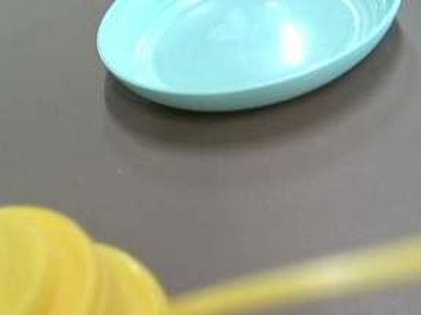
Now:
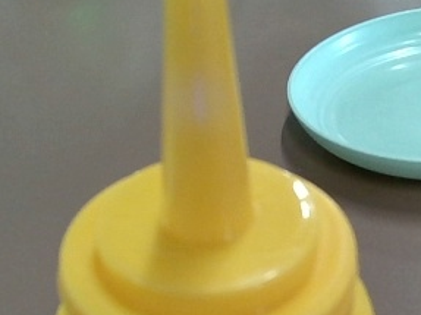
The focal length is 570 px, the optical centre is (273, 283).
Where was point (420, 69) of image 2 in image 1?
[227, 3]
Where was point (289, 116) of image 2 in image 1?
[107, 72]
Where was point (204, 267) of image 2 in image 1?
moved
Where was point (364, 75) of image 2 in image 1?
[175, 18]
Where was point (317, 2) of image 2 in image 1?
out of view
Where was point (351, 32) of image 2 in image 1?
out of view
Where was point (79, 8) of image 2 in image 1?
out of view
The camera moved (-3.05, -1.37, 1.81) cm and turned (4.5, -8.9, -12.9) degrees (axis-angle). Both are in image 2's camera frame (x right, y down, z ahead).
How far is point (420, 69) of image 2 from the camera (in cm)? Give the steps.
Same point in image 1: (227, 3)
Lens distortion: small
With the camera's turn undone = (227, 3) rotated by (-4.5, 8.9, 12.9) degrees = (372, 61)
Shift in x = 372 - 420 = -48 px
Pixels from centre = 372 - 273 = 99 px
Depth = (focal length · move right - pixels from centre · move ahead) / shift = (570 · (-3.05) - 99 · 1.81) / (-48) = (-1738.5 - 179.19) / (-48) = -1917.69 / (-48) = 40.0 cm
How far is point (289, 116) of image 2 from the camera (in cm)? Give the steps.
Same point in image 1: (107, 72)
Lens distortion: small
With the camera's turn undone = (107, 72) rotated by (-4.5, 8.9, 12.9) degrees = (245, 106)
Shift in x = 245 - 289 = -44 px
Pixels from centre = 245 - 273 = -28 px
Depth = (focal length · move right - pixels from centre · move ahead) / shift = (570 · (-3.05) - (-28) · 1.81) / (-44) = (-1738.5 - (-50.68)) / (-44) = -1687.82 / (-44) = 38.4 cm
